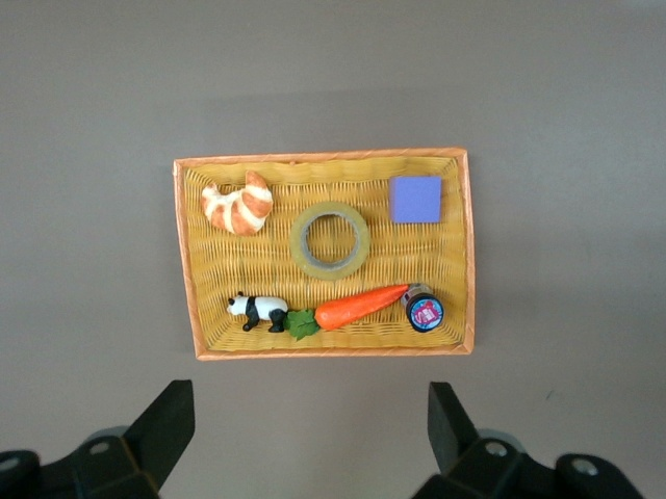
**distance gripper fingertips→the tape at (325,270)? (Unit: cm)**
Roughly 40 cm.

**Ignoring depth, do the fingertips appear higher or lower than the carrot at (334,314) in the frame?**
Lower.

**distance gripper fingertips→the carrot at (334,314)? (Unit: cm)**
Roughly 42 cm.

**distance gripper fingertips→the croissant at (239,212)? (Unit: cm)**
Roughly 43 cm.

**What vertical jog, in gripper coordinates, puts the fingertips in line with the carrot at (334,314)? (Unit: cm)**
Down 6 cm.

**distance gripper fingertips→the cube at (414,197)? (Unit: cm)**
Roughly 41 cm.

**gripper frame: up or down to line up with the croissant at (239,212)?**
Up.

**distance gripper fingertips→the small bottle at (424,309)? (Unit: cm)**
Roughly 39 cm.

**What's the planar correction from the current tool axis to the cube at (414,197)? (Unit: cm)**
Right 11 cm; up 10 cm.

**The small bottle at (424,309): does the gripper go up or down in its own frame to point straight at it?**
Down.

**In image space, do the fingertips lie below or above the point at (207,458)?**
Above.

